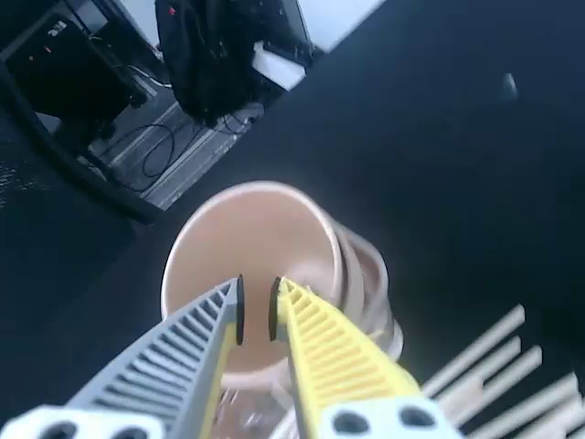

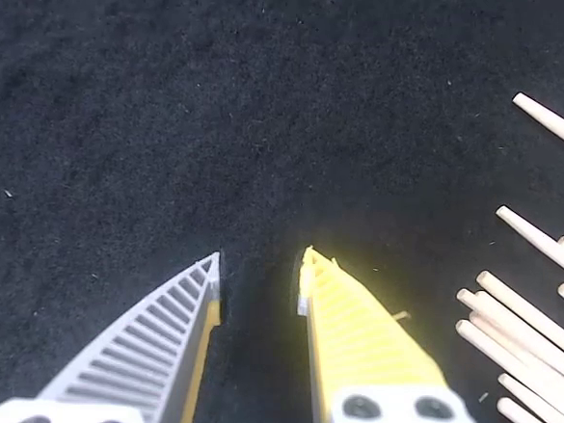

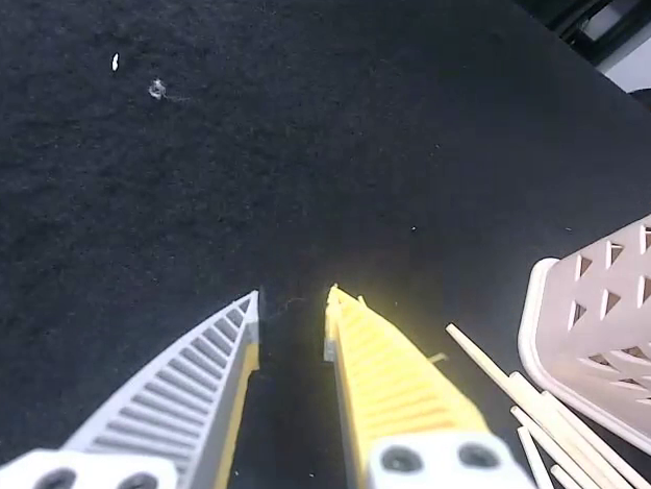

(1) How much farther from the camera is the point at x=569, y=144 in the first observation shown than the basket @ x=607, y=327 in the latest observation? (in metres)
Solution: 0.149 meters
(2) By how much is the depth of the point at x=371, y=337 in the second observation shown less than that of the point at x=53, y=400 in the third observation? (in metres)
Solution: 0.049 meters
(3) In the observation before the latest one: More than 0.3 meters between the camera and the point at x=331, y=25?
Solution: no
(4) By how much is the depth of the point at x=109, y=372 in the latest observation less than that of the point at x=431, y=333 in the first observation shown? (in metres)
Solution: 0.165 meters
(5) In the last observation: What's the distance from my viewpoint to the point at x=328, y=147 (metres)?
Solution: 0.223 meters
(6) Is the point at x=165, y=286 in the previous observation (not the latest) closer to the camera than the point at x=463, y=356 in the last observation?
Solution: yes
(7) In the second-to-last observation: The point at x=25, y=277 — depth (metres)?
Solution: 0.145 meters
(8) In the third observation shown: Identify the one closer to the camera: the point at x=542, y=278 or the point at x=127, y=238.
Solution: the point at x=127, y=238
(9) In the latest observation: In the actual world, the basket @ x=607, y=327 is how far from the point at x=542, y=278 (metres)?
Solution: 0.056 meters
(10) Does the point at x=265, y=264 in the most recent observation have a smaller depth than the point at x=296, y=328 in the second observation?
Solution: no
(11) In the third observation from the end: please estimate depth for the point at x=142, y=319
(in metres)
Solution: 0.415 meters
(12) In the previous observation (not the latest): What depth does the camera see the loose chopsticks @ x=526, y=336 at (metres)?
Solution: 0.161 meters
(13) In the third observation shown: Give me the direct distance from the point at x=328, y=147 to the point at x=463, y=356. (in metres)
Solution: 0.112 meters
